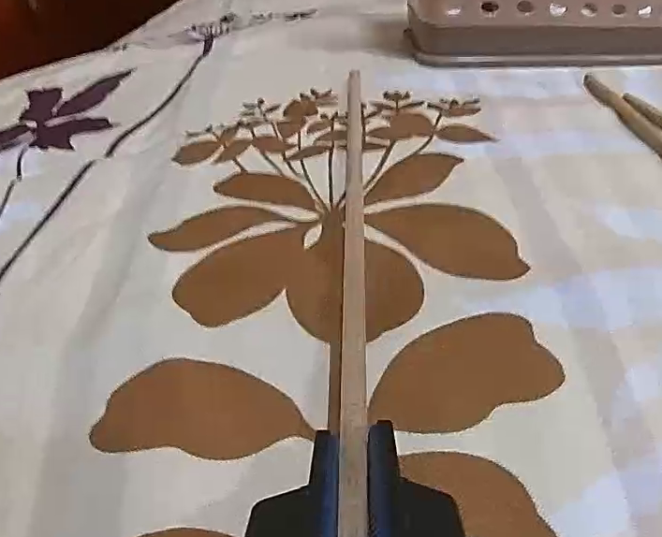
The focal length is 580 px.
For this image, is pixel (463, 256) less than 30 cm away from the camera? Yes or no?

Yes.

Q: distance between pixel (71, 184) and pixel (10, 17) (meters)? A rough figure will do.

0.56

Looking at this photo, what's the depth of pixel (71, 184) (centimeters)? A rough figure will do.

25

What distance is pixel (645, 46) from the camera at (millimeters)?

280

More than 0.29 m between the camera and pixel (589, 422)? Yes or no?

No.

